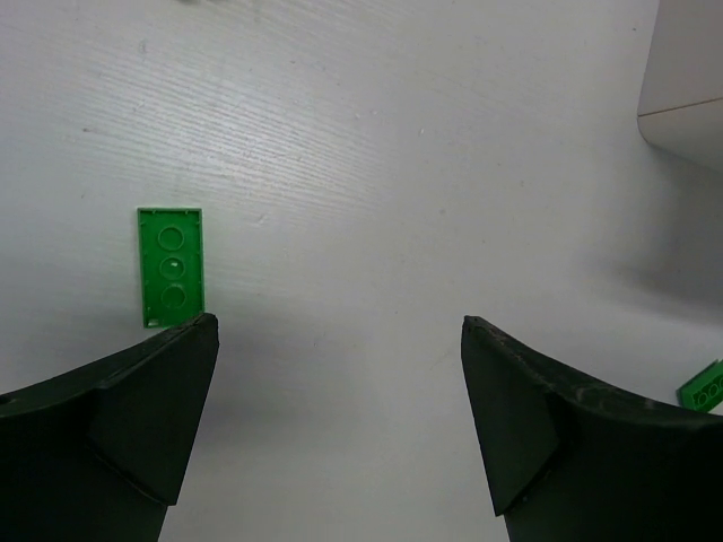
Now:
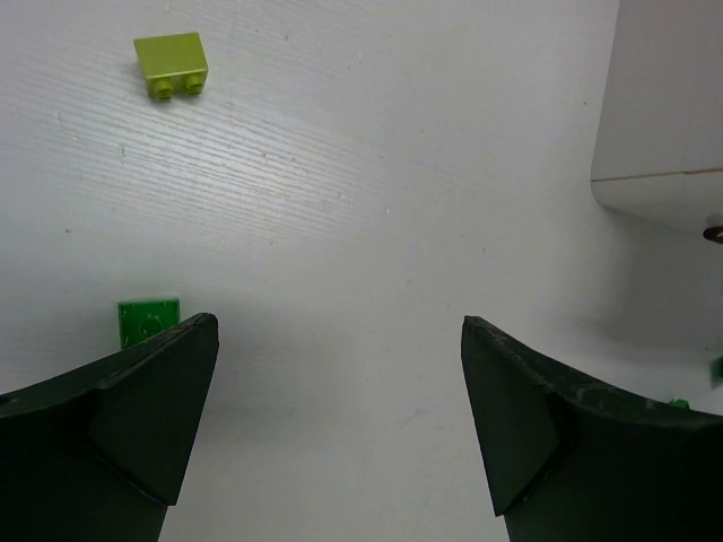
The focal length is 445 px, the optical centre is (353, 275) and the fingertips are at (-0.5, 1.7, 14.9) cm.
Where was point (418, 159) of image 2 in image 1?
[455, 79]
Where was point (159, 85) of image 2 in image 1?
out of view
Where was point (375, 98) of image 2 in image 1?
[411, 10]
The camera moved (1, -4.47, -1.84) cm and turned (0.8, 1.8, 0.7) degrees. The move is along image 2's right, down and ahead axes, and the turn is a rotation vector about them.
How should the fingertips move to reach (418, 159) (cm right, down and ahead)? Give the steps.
In image 1: (455, 79)
Lens distortion: small
With the camera's turn undone = (455, 79) rotated by (-0.8, -1.8, -0.7) degrees = (437, 87)
Parallax in y = 87 - 159 = -72 px
Pixels from centre = 87 - 275 = -188 px
Depth = (focal length * move down - pixels from centre * move ahead) / parallax = (445 * (-4.47) - (-188) * (-1.84)) / (-72) = (-1989.15 - 345.92) / (-72) = -2335.07 / (-72) = 32.4 cm
Right of the camera = (x - centre x) * depth / focal length = (418 - 353) * 32.4 / 445 = 4.7 cm
Down from the camera = (y - centre y) * depth / focal length = (159 - 275) * 32.4 / 445 = -8.4 cm
Offset = (right, down, depth) - fingertips = (4.7, -8.4, 32.4) - (-0.5, 1.7, 14.9) = (5.2, -10.1, 17.5) cm
Between the fingers? no
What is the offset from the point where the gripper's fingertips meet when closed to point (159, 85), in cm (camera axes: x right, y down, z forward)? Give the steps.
In image 1: out of view, so can't triangulate
Estimated depth ~ 22.6 cm
Right of the camera ~ -9.9 cm
Down from the camera ~ -9.8 cm
Offset = (right, down, depth) - fingertips = (-9.9, -9.8, 22.6) - (-0.5, 1.7, 14.9) = (-9.4, -11.5, 7.7) cm
Between the fingers? no
